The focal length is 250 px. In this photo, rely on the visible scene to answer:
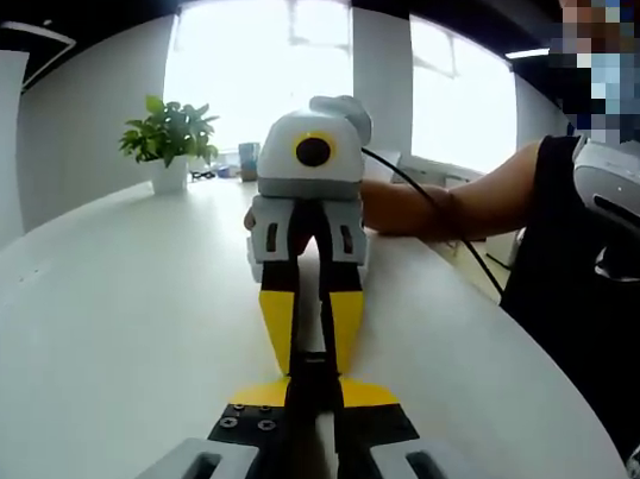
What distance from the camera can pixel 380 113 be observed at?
2192mm

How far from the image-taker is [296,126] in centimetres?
15.1

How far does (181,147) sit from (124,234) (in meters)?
0.49

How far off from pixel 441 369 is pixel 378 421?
88 mm

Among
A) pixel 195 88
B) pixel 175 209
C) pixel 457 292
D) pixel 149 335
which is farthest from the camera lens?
pixel 195 88

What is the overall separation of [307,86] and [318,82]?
11.0cm

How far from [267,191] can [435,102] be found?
9.250 feet

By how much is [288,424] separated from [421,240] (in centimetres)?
35.0

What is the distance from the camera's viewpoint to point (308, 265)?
0.26 meters

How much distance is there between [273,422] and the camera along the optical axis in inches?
2.59

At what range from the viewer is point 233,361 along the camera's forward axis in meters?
0.13

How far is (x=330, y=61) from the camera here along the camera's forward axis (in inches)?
78.87

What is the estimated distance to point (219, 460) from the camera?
4.3 centimetres

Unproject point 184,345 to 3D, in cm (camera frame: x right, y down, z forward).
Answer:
(-9.0, 6.9, 14.0)

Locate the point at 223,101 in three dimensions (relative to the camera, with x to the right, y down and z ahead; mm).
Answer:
(-880, -1317, 1983)

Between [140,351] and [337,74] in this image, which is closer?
[140,351]

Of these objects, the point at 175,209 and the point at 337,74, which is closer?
the point at 175,209

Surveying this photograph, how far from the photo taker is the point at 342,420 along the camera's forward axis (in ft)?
0.23

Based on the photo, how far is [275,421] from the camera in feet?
0.22

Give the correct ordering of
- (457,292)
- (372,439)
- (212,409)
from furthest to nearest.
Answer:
1. (457,292)
2. (212,409)
3. (372,439)

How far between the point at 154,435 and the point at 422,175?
274.1cm

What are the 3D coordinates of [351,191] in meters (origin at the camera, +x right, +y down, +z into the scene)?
(0.023, -0.034, 0.179)

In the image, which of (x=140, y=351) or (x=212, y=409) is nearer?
(x=212, y=409)
